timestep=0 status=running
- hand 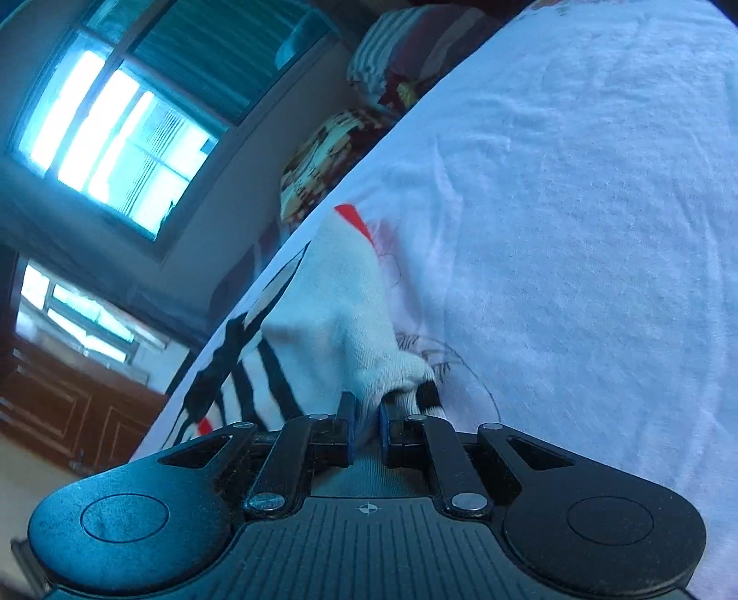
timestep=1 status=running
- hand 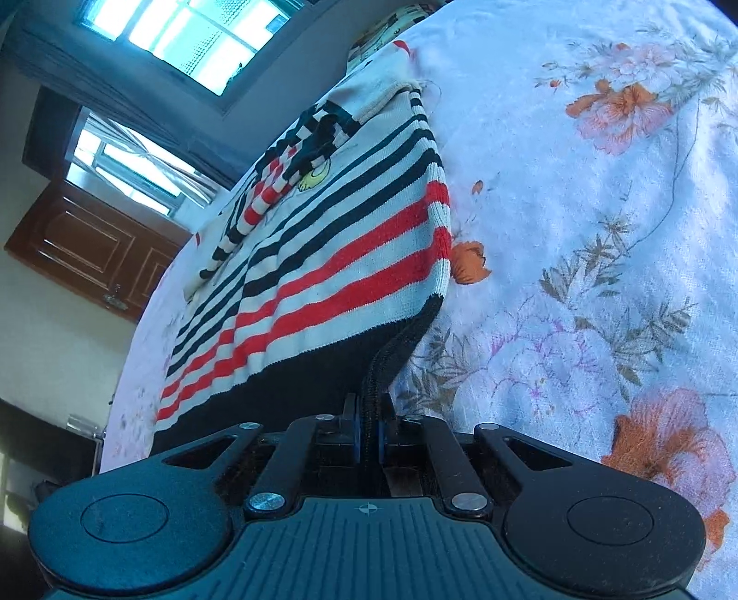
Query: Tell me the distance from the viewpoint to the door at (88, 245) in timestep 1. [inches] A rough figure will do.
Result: 72 in
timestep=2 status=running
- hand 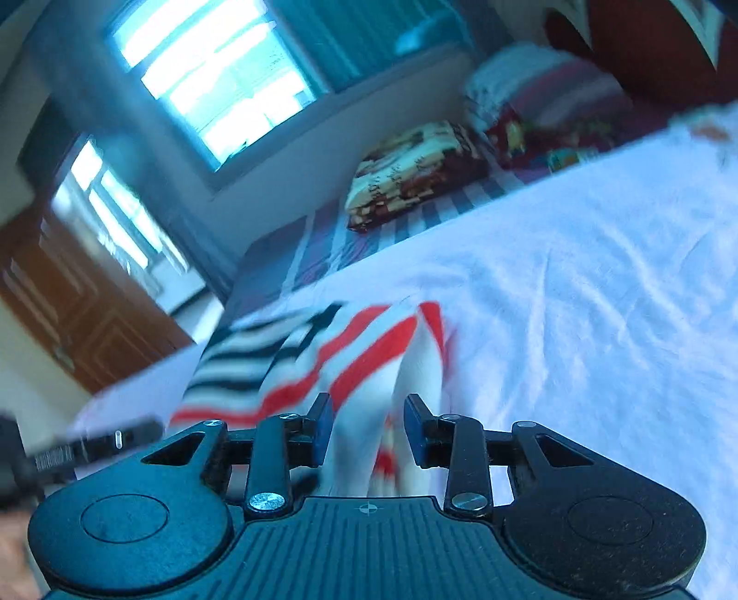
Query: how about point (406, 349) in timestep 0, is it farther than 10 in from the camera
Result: no
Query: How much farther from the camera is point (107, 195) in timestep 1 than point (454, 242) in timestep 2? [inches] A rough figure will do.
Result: 68 in
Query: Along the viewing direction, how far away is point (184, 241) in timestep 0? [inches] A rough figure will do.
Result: 67 in
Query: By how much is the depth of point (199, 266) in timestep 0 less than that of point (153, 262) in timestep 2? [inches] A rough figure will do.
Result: 67 in
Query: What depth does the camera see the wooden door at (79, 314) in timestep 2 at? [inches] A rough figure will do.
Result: 67 in
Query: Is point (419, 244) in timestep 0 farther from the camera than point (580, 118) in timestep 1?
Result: yes
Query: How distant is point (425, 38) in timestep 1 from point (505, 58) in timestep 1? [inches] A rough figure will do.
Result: 9 in
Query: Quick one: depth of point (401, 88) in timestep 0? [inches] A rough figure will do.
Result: 39 in
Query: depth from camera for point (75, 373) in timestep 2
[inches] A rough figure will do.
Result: 63 in
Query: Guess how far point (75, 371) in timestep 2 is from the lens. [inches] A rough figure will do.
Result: 63 in
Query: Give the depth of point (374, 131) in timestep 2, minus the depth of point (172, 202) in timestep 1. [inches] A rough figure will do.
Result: -83 in
